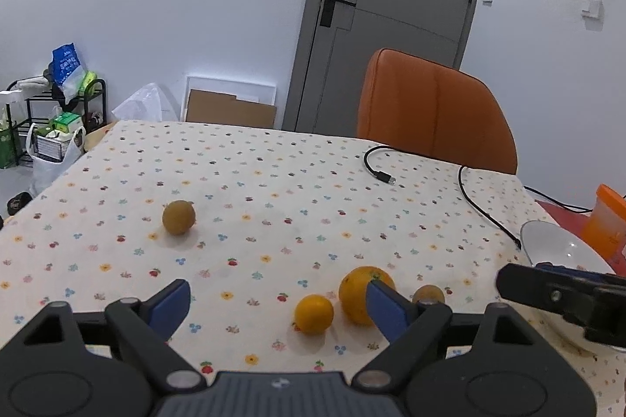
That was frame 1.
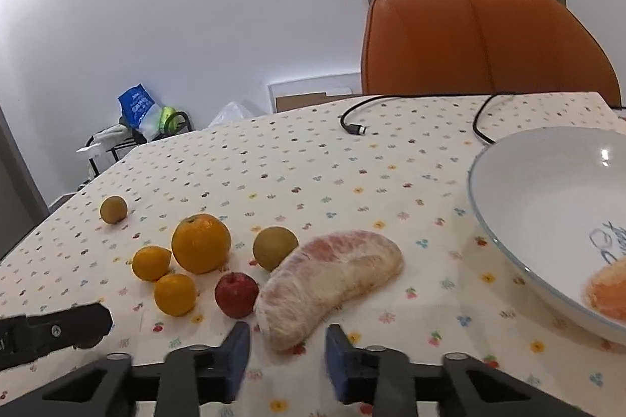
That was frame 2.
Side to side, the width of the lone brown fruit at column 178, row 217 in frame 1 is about 2.7 cm.
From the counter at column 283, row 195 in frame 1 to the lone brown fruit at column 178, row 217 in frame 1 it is 11.7 cm.
